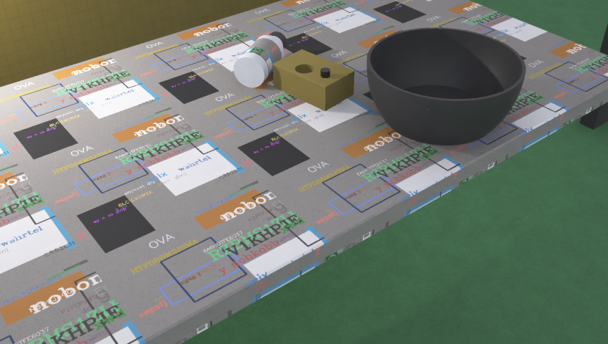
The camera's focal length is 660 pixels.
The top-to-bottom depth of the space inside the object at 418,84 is 7 cm.
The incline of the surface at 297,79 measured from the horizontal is 89 deg.
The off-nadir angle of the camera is 53 deg.
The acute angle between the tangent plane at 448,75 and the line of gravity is 28 deg.
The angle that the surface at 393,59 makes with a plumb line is 14 deg.
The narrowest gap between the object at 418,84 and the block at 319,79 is 3 cm.
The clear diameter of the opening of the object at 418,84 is 19 cm.
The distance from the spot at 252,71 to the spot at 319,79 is 10 cm.
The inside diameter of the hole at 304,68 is 3 cm.
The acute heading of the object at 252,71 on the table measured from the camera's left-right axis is 70 deg.
